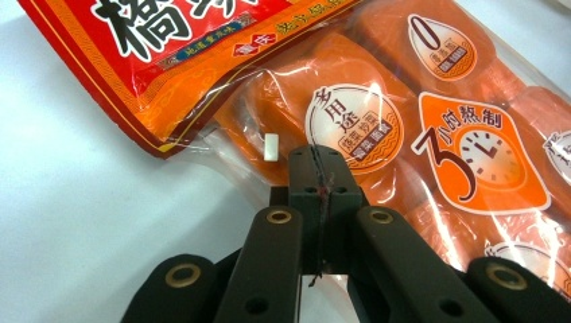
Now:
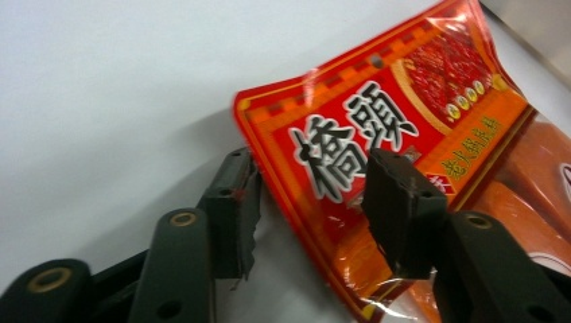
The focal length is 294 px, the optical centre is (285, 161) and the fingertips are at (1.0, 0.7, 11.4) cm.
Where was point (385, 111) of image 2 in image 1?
out of view
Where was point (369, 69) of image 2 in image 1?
out of view
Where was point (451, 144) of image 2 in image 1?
[296, 10]
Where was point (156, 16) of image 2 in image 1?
out of view
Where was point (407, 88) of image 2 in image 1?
out of view
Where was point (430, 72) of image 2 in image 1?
out of view
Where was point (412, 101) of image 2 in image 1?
out of view
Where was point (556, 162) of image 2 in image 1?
[406, 13]
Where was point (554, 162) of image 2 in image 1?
[403, 13]
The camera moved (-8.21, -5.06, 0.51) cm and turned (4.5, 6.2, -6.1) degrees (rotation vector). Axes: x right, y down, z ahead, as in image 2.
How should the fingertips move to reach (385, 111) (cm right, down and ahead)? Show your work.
Match in image 1: out of view, so can't triangulate
Depth: about 13.3 cm
Right of the camera = (x - centre x) * depth / focal length = (385 - 285) * 13.3 / 294 = 4.5 cm
Down from the camera = (y - centre y) * depth / focal length = (111 - 161) * 13.3 / 294 = -2.3 cm
From the fingertips = (right, down, depth) - fingertips = (4.5, -2.3, 13.3) - (1.0, 0.7, 11.4) = (3.5, -3.0, 1.9) cm
If I closed now, would that point be between the fingertips? no
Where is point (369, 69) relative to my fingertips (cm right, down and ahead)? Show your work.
Match in image 1: out of view, so can't triangulate
Depth: about 14.0 cm
Right of the camera = (x - centre x) * depth / focal length = (369 - 285) * 14.0 / 294 = 4.0 cm
Down from the camera = (y - centre y) * depth / focal length = (69 - 161) * 14.0 / 294 = -4.4 cm
From the fingertips = (right, down, depth) - fingertips = (4.0, -4.4, 14.0) - (1.0, 0.7, 11.4) = (3.0, -5.1, 2.6) cm
If I closed now, would that point be between the fingertips? no
